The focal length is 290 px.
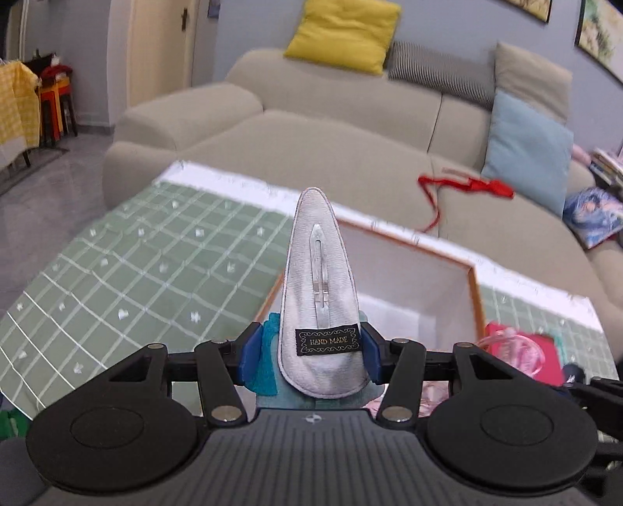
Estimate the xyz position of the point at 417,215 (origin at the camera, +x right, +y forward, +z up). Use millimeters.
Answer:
(247, 644, 103)

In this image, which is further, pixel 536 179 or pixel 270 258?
pixel 536 179

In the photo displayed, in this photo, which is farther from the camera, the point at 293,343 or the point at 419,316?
the point at 419,316

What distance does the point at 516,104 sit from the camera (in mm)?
830

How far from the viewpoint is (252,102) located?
3.509ft

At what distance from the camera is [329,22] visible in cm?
93.9

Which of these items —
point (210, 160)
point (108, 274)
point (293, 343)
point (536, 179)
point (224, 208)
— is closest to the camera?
point (293, 343)

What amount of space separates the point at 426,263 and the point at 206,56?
281.0cm

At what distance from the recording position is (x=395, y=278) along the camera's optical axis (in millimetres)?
371

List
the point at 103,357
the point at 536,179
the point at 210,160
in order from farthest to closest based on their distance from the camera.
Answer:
1. the point at 536,179
2. the point at 210,160
3. the point at 103,357

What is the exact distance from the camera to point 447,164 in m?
0.94

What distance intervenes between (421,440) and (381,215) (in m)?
0.58

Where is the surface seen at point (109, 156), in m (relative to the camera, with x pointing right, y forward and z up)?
(-0.633, 0.704, 0.321)

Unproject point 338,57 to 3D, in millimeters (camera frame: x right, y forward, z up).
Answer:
(106, 985, 830)

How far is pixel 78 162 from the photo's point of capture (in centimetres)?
139.6

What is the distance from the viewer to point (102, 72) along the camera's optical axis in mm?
1372

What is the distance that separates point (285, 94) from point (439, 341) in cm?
113.5

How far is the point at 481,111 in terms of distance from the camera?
94.5cm

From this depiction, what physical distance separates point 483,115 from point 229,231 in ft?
3.66

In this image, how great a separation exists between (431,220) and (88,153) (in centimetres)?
214.1

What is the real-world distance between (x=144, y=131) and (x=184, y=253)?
0.56 m

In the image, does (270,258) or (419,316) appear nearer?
(419,316)

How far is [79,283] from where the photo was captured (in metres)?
0.32
